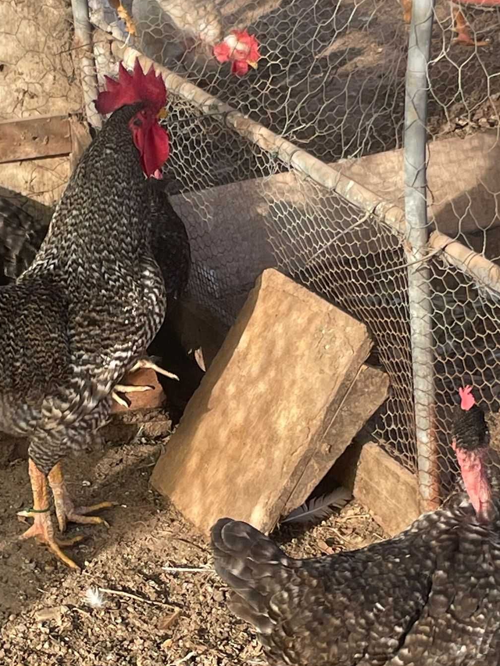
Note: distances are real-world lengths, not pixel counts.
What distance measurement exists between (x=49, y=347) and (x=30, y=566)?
98 centimetres

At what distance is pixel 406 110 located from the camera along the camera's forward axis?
10.3ft

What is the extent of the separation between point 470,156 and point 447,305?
0.90m

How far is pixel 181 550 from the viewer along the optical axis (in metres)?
4.11

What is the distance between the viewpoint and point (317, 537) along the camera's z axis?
409 cm

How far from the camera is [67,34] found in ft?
17.3

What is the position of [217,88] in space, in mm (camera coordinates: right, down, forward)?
(-232, -1705, 6858)

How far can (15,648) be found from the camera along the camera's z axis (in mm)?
3611

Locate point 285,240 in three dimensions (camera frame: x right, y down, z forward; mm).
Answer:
(168, -443, 4672)

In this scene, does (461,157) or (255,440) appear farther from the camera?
(461,157)

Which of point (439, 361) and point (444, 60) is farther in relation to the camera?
point (444, 60)

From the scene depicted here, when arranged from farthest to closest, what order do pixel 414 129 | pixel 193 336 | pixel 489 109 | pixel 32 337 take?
pixel 489 109, pixel 193 336, pixel 32 337, pixel 414 129

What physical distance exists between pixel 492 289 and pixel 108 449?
231 centimetres

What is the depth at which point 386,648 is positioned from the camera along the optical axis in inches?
111

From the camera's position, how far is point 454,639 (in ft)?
9.36

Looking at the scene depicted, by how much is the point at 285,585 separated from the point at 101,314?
159 centimetres

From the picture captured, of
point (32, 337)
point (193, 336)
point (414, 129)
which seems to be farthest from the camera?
point (193, 336)

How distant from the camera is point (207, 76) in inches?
269

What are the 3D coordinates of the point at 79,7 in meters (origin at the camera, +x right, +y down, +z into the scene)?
(-0.88, -1.68, 5.08)

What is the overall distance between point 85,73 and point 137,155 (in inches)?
46.9

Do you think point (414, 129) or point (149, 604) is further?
point (149, 604)

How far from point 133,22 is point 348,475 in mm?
4293

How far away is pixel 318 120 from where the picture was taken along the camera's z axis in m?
6.48
